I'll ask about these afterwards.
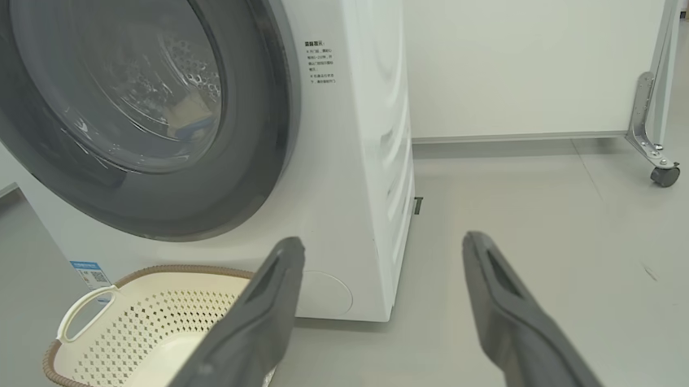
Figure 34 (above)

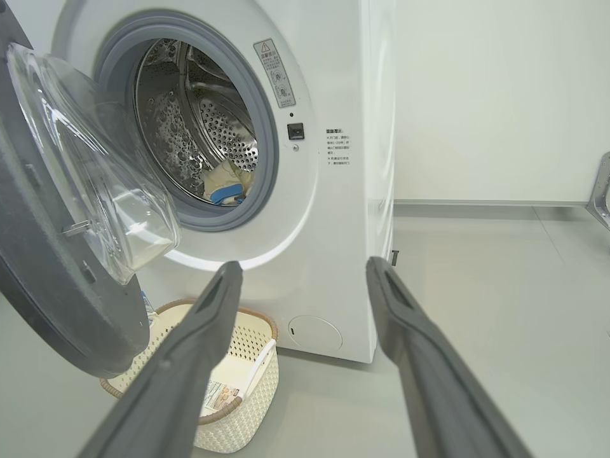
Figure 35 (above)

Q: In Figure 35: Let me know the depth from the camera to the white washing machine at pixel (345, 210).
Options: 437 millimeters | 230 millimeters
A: 437 millimeters
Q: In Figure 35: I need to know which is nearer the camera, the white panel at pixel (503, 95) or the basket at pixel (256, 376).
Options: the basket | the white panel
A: the basket
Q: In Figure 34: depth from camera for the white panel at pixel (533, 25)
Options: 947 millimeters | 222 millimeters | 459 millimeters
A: 947 millimeters
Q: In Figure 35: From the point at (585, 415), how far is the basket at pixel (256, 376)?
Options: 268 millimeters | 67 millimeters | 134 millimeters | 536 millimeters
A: 536 millimeters
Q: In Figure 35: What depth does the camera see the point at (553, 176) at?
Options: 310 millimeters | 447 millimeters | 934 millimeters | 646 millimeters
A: 934 millimeters
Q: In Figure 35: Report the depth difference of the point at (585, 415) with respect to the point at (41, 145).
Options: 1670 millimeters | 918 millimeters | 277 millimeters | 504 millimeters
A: 277 millimeters
